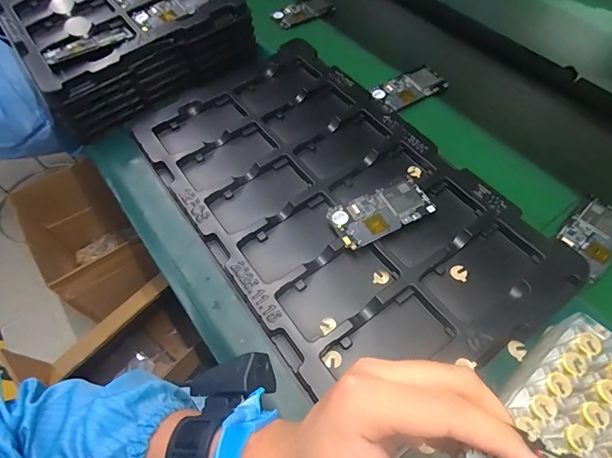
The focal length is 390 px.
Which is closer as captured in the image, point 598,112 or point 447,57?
point 598,112

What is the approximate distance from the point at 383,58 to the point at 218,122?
724 mm

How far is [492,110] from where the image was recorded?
1.109 meters

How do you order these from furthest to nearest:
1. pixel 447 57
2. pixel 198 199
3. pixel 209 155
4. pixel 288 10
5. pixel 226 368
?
pixel 447 57, pixel 288 10, pixel 209 155, pixel 198 199, pixel 226 368

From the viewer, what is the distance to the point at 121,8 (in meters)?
0.636

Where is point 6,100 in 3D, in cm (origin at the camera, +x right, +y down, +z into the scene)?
(-74.4, -31.8, 96.2)

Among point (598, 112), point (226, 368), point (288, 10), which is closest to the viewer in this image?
point (226, 368)

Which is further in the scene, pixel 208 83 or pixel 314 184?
pixel 208 83

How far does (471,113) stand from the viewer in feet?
3.732

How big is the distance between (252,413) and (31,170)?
149.9 cm

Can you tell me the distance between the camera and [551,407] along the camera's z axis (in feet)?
1.059

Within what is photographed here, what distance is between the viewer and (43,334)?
1.177 m

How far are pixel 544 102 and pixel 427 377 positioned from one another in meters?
1.117

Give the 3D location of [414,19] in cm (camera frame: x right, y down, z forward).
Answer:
(29.1, -56.3, 103.8)

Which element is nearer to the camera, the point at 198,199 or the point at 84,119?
the point at 198,199

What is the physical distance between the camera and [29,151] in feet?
3.420

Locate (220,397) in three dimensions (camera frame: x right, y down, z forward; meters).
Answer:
(-0.065, 0.127, 0.293)

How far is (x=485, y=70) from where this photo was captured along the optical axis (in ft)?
3.486

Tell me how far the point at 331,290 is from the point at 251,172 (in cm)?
20.9

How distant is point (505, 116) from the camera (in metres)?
1.106

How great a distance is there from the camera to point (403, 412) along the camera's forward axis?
0.191 metres

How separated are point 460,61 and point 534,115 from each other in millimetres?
252

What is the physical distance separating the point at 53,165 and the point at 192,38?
1093mm
